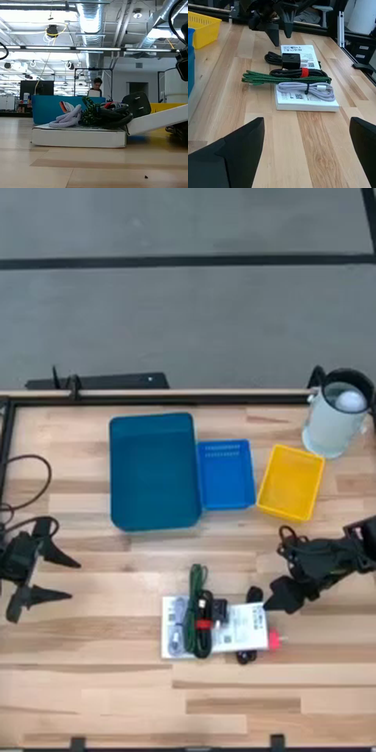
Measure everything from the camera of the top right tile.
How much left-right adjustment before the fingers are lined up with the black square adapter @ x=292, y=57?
To be in line with the black square adapter @ x=292, y=57, the fingertips should slide 1.5 centimeters left.
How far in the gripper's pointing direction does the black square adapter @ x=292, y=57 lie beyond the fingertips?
Looking down the gripper's axis, the fingertips are behind the black square adapter @ x=292, y=57 by 29.9 centimeters.
